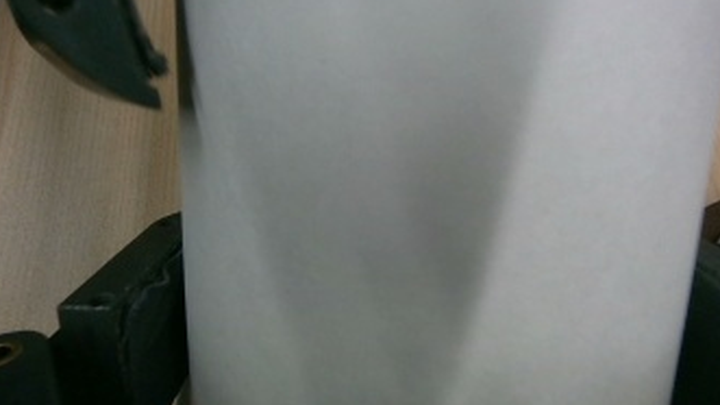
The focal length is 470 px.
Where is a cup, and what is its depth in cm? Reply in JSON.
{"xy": [440, 155], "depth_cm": 5.1}
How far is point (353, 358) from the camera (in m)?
0.057
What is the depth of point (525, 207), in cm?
5.2
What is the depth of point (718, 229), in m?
0.161
